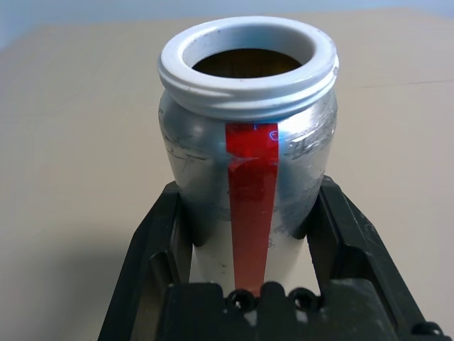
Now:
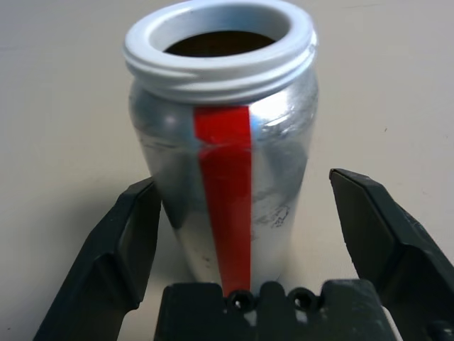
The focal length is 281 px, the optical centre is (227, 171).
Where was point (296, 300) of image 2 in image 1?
on the gripper
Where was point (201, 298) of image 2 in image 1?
on the gripper
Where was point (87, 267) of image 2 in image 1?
on the gripper
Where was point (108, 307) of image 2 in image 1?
on the gripper
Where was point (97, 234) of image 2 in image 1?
on the gripper
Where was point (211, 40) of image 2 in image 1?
moved
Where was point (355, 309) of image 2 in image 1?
on the gripper
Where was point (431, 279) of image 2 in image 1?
on the gripper
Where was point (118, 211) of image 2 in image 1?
on the gripper
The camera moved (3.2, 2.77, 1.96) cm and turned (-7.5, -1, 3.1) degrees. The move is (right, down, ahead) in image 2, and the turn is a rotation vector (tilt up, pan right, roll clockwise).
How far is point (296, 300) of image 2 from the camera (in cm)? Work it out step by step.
Same point in image 1: it moves with the camera, so can't triangulate
Depth by eye ≈ 6.3 cm
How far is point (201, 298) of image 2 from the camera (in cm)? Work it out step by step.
Same point in image 1: it moves with the camera, so can't triangulate
Depth by eye ≈ 6.1 cm
